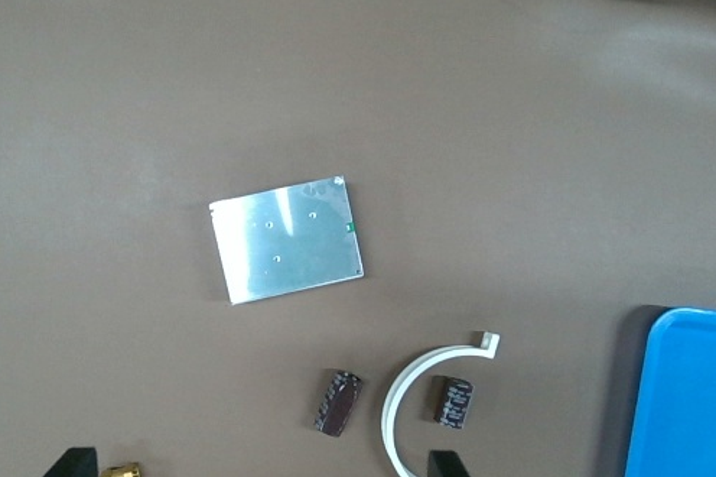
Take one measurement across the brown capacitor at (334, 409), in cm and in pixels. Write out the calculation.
Real size: about 6.6 cm
Edges: (324, 434), (350, 372)
Size in the image = sqrt((350 - 324)^2 + (434 - 372)^2) = 67 px
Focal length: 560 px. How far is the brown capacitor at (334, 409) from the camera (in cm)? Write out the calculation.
Distance from the camera = focal length * real size / size in the image = 560 * 6.6 / 67 = 55.2 cm
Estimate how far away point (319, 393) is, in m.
0.582
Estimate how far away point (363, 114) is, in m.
0.569
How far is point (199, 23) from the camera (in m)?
0.556
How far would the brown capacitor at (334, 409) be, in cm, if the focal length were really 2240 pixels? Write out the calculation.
Distance from the camera = focal length * real size / size in the image = 2240 * 6.6 / 67 = 220.7 cm
